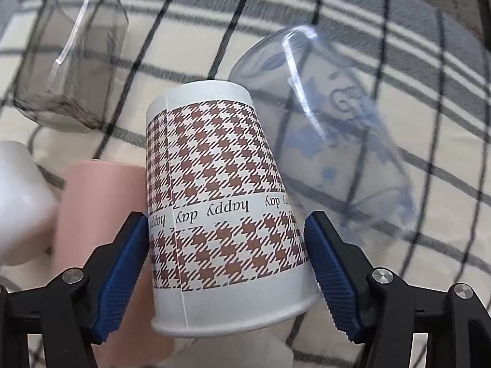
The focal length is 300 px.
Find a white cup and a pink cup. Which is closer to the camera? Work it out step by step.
White cup: pixel (231, 267), depth ≈ 8.4 cm
Pink cup: pixel (103, 191), depth ≈ 13.6 cm
Comparison: 8.4 < 13.6
Answer: white cup
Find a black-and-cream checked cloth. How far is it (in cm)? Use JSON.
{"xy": [199, 4], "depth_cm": 22.7}
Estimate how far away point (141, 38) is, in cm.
22.1
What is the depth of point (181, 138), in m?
0.110
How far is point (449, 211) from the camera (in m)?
0.178
